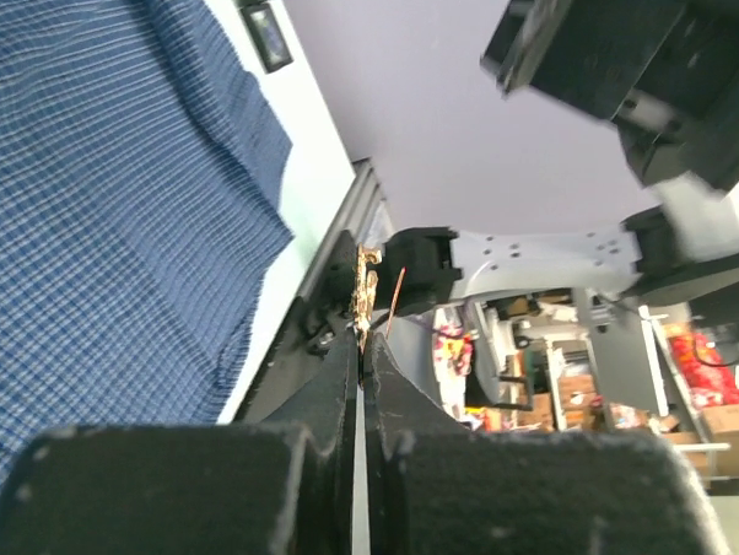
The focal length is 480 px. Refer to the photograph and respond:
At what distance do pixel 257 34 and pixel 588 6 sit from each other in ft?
1.394

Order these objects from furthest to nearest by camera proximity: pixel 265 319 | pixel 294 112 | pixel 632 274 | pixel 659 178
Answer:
pixel 294 112 > pixel 632 274 > pixel 265 319 > pixel 659 178

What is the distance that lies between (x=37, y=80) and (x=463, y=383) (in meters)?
0.959

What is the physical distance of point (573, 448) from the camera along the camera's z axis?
0.033 meters

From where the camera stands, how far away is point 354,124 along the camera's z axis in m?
0.779

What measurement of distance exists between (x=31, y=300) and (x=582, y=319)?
107.9 centimetres

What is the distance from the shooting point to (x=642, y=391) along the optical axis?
1.050 m

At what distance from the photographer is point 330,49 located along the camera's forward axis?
71.2 centimetres

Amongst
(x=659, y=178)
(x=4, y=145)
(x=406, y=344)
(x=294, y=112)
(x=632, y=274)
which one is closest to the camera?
(x=4, y=145)

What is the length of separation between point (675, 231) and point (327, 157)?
1.376 feet

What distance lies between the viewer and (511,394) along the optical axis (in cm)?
237.3

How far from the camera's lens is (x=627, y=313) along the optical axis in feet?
3.458

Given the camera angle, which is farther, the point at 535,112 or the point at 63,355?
the point at 535,112

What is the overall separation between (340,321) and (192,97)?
28.3 centimetres

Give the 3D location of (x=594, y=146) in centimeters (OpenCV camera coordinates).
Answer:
(34.7, -20.1, 74.0)

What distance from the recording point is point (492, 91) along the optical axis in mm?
716

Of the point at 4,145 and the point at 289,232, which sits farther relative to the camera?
the point at 289,232

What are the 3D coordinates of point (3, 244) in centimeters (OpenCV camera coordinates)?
(-18.5, -1.6, 23.9)

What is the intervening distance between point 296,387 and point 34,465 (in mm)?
437

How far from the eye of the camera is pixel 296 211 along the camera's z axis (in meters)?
0.542

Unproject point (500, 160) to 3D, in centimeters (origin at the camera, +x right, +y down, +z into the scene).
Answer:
(21.1, -19.0, 77.9)

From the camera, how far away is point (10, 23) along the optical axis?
0.262 meters
